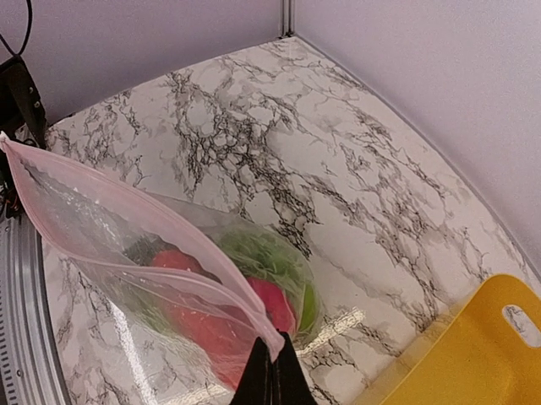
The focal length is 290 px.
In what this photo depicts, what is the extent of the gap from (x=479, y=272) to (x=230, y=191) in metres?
0.404

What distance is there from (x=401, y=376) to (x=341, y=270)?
17.7 cm

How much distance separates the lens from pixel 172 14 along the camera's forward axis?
59.4 cm

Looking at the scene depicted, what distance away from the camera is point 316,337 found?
12.64 inches

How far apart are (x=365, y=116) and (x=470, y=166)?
224 mm

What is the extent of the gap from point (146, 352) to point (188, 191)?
0.800 ft

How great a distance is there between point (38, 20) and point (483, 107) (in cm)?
89.2

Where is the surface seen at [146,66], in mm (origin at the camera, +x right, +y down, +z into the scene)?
(-303, -349, 662)

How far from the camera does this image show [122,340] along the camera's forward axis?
0.319m

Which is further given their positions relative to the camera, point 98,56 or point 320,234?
point 98,56

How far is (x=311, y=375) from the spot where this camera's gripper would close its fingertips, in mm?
258

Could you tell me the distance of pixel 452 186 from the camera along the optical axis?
0.429 meters

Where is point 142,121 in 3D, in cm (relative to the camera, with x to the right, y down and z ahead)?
(-24.6, -16.2, 54.4)

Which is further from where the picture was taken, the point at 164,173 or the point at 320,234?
the point at 164,173

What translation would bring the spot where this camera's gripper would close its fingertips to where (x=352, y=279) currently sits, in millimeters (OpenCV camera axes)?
(115, 51, 264)

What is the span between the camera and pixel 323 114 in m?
0.529

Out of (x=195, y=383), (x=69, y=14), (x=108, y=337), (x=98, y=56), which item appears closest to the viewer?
(x=195, y=383)

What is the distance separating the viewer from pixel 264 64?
2.085ft

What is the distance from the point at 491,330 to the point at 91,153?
727 mm

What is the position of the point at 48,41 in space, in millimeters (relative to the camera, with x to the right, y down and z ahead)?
(-492, -365, 472)

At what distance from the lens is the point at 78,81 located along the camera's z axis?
0.585m

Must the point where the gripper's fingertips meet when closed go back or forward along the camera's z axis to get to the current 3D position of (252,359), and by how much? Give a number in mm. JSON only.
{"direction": "back", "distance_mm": 17}

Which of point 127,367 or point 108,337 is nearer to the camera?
point 127,367

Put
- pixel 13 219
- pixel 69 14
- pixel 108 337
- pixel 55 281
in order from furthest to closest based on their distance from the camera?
pixel 69 14
pixel 13 219
pixel 55 281
pixel 108 337

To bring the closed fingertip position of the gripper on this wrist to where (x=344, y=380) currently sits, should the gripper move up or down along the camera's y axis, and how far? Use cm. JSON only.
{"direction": "down", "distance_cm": 15.9}

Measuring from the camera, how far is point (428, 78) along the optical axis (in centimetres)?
44.3

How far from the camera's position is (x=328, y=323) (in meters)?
0.328
